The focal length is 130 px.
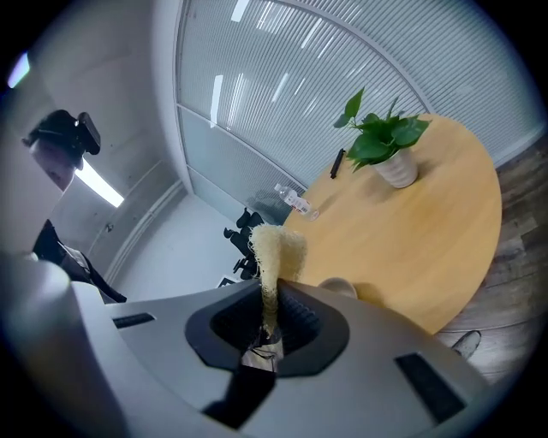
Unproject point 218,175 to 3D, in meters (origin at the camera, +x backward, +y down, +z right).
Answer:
(-1.793, -0.612, -0.825)

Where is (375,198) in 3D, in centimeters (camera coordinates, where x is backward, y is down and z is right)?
(-30.9, -5.1, 28.5)

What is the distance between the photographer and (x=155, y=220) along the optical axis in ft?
8.140

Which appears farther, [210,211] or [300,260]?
[210,211]

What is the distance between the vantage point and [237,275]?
102.74 inches

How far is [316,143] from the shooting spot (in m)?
0.850

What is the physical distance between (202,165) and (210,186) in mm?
500

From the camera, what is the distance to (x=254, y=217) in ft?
5.494

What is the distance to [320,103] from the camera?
2.038 feet

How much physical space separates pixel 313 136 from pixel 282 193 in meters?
0.603

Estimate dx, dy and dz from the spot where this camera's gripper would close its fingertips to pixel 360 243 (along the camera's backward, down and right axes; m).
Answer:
(-0.176, 0.013, 0.220)

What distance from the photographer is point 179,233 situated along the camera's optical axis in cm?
255.0

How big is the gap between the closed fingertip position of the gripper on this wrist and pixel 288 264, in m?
0.022

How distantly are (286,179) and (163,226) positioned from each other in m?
3.055

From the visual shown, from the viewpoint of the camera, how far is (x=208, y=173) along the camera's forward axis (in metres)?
1.856

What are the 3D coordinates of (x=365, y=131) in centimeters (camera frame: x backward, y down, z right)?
(-19.9, -17.1, 18.2)

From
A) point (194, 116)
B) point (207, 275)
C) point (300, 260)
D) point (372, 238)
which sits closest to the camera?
point (300, 260)

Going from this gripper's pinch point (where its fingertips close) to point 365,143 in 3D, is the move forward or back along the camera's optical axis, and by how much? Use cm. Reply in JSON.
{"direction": "forward", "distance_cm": 9.5}

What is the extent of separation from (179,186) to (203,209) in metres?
0.843

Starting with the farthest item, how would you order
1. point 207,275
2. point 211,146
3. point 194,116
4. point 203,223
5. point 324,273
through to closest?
1. point 203,223
2. point 207,275
3. point 211,146
4. point 194,116
5. point 324,273

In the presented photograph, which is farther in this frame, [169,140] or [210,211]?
[210,211]

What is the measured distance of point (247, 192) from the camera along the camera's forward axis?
1.795 meters

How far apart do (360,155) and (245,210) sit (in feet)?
5.401

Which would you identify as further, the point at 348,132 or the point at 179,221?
the point at 179,221

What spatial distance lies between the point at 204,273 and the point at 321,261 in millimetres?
2826

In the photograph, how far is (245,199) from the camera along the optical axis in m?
1.990

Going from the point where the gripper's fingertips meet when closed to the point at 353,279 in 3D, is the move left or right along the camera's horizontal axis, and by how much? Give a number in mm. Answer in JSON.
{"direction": "right", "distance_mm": 180}
